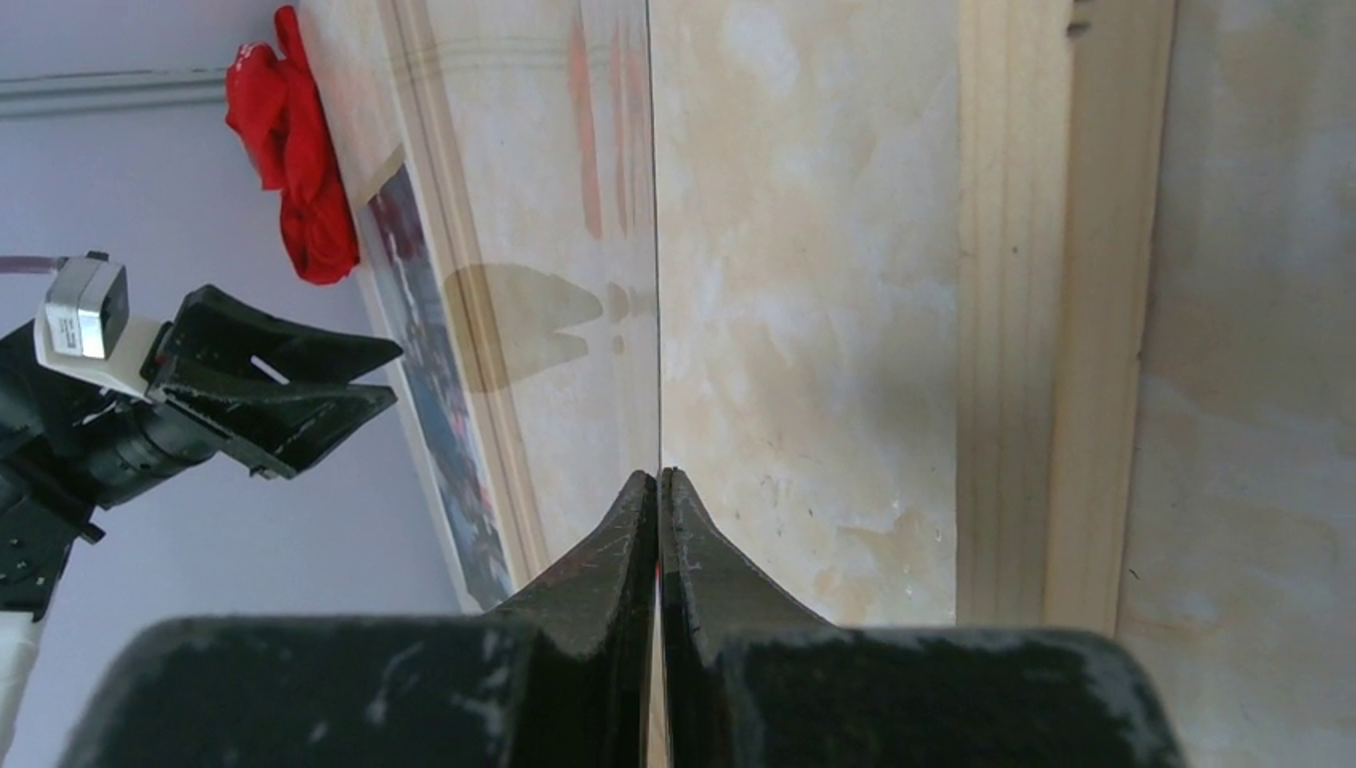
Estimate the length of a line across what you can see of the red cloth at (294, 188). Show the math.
Physical size ≈ 24.3 cm
Opposite edges: (254, 43), (321, 283)
Size in pixels = sqrt((321 - 254)^2 + (283 - 43)^2) = 249 px
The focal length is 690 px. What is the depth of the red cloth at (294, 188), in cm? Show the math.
Depth = focal length * physical size / size in pixels = 690 * 24.3 / 249 = 67.3 cm
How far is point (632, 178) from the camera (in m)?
0.20
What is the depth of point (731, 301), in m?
0.18
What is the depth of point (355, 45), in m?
0.47
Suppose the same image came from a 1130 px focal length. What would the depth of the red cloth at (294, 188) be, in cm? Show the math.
Depth = focal length * physical size / size in pixels = 1130 * 24.3 / 249 = 110.3 cm
